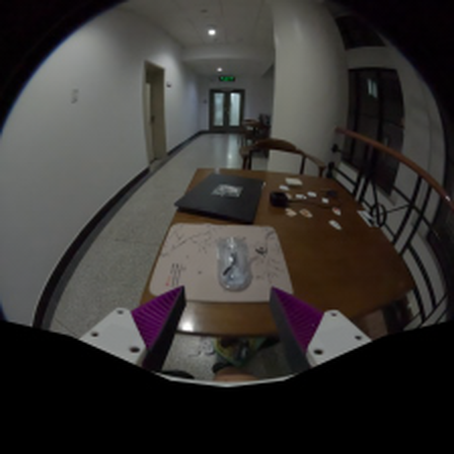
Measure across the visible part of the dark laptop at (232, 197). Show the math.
Actual size ~ 22.3 cm
Endpoints: (192, 189), (258, 202)
Apparent size = sqrt((258 - 192)**2 + (202 - 189)**2) = 67 px
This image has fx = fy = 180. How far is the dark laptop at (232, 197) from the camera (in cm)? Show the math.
Distance from the camera = focal length * actual size / apparent size = 180 * 22.3 / 67 = 59.9 cm
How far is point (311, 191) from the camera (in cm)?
65.5
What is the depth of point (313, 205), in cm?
56.1
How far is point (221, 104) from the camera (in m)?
5.74
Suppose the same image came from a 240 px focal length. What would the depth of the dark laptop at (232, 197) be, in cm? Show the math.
Distance from the camera = focal length * actual size / apparent size = 240 * 22.3 / 67 = 79.9 cm
